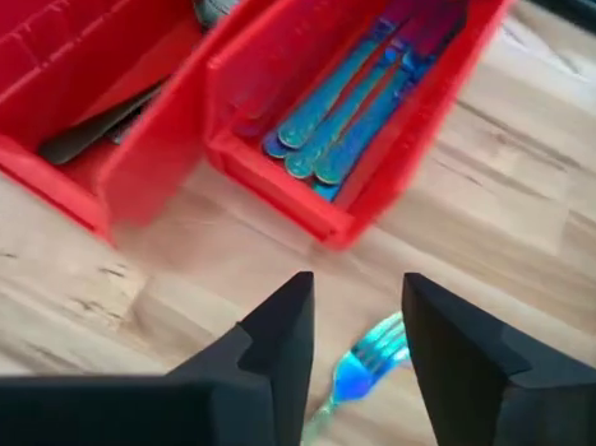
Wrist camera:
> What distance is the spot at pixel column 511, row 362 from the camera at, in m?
0.060
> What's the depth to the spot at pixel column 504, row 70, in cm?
34.1
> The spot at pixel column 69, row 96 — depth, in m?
0.256
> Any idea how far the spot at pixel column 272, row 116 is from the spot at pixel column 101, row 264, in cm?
14.1
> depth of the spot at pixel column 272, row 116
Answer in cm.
28.1
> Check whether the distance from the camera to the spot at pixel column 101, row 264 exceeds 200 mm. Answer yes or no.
Yes.
